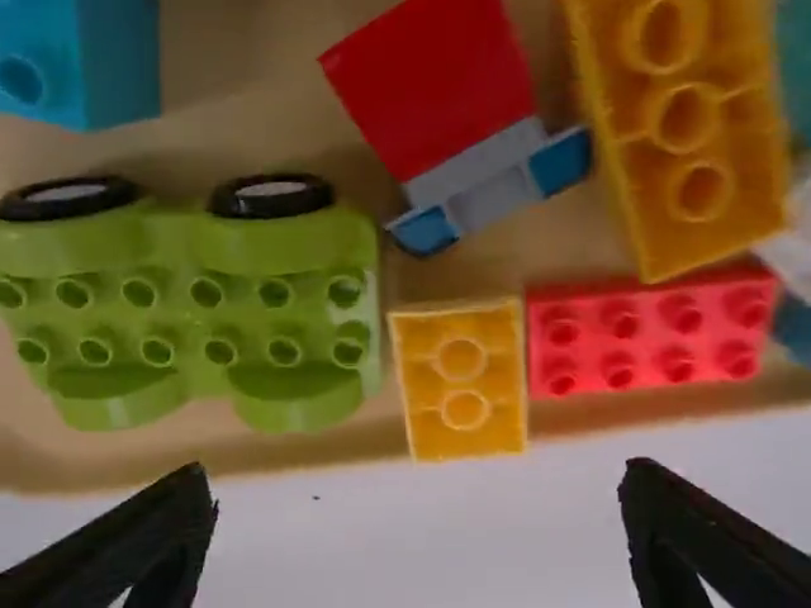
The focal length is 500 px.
Q1. Compared to the longer orange block near column 684, row 120, does the small yellow-orange block near column 459, row 381 lie to the left or the right in this wrist-camera image?
A1. left

Q2. For the longer orange block near column 684, row 120, the stationary target, which direction must the blue block near column 89, row 65 be moved horizontally in the image?
A2. right

Q3. Would a person carrying the small yellow-orange block near column 459, row 381 over to the red block near column 649, row 332 have to move it toward the right or the left side of the photo?
A3. right

Q4. Check this for me: is the small yellow-orange block near column 459, row 381 narrower than 80 millimetres?
A4. Yes

Q5. What depth direction, closer to the camera or farther from it, takes the blue block near column 89, row 65 to the red block near column 649, row 332?
A5. farther

Q6. Which direction in the image, down or up, should the longer orange block near column 684, row 120 be moved toward the red block near column 649, row 332?
A6. down

Q7. To get the small yellow-orange block near column 459, row 381 to the blue block near column 89, row 65, which way does it have to go in the frame: down or up?
A7. up

